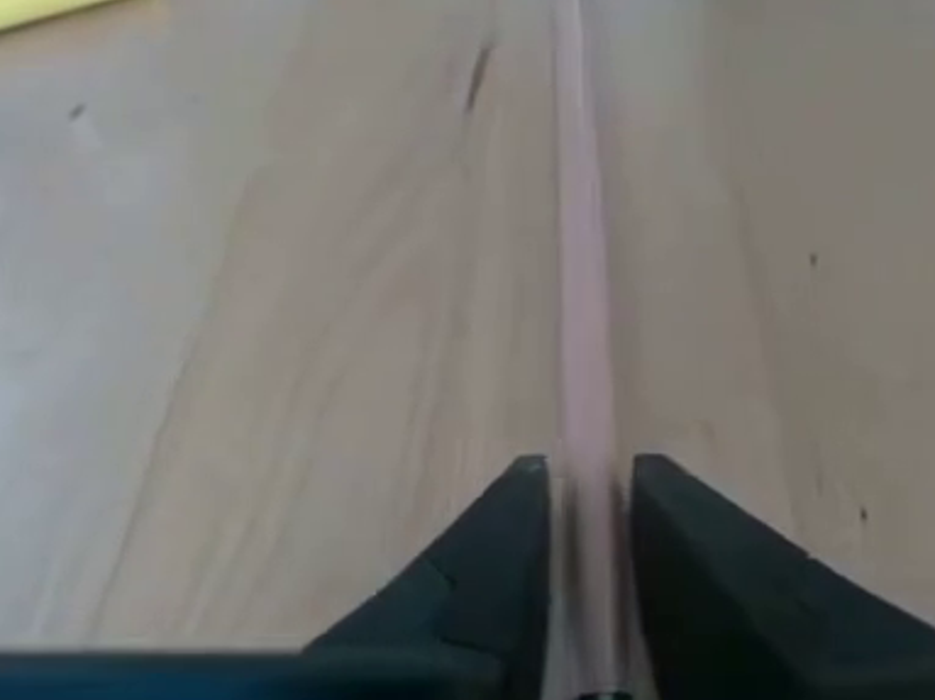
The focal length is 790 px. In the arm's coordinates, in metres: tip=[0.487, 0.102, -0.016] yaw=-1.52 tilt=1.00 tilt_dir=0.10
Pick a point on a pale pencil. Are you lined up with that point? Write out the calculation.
Pale pencil: at (579, 396)
Where the gripper would land, going straight down: (596, 502)
Offset right in the image ≈ -0.002 m
Offset up in the image ≈ 0.010 m
Image right, in the arm's axes = (cos(yaw), sin(yaw)) = (cos(-1.52), sin(-1.52)) = (0.051, -0.999)
Image up, in the arm's axes = (-sin(yaw), cos(yaw)) = (0.999, 0.051)
Move = offset right × image right + offset up × image up = -0.002 × (0.051, -0.999) + 0.010 × (0.999, 0.051) = (0.010, 0.003) m
Target = tip + move = (0.487, 0.102) + (0.010, 0.003) = (0.497, 0.105) m
Distance to move = √(0.010² + 0.003²) = 0.010 m
Lined up (within 0.02 m)? 0.010 < 0.02, so yes
